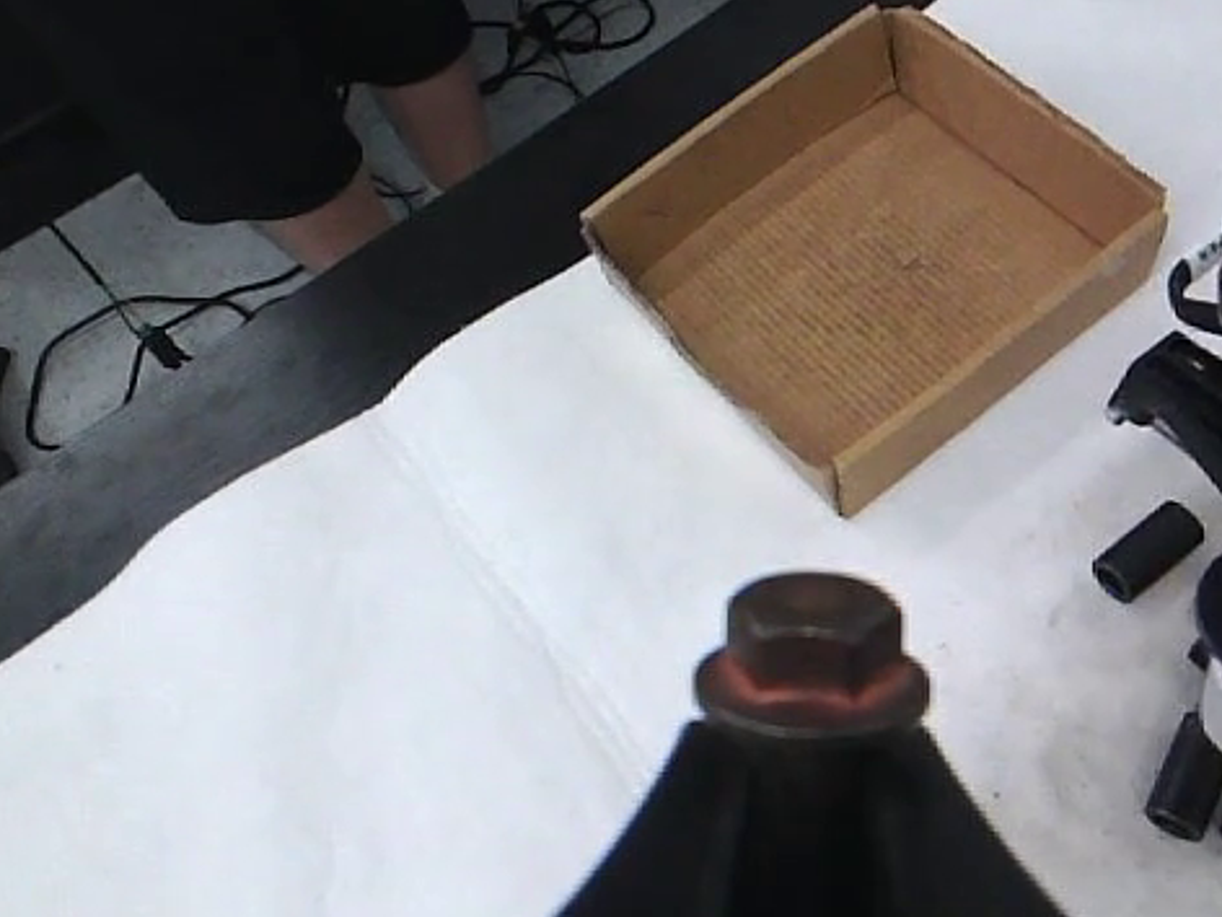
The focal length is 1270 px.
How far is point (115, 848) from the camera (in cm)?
42.8
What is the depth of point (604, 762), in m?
0.42
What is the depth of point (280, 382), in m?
0.52
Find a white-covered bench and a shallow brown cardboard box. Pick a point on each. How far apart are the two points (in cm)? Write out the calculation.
White-covered bench: pixel (469, 669), depth: about 44.0 cm
Shallow brown cardboard box: pixel (881, 257), depth: about 50.0 cm
Difference across the image: about 21.0 cm
Depth difference = 50.0 - 44.0 = 6.0 cm
Total distance = sqrt(difference across the image^2 + depth difference^2) = sqrt(21.0^2 + 6.0^2) = 21.8 cm
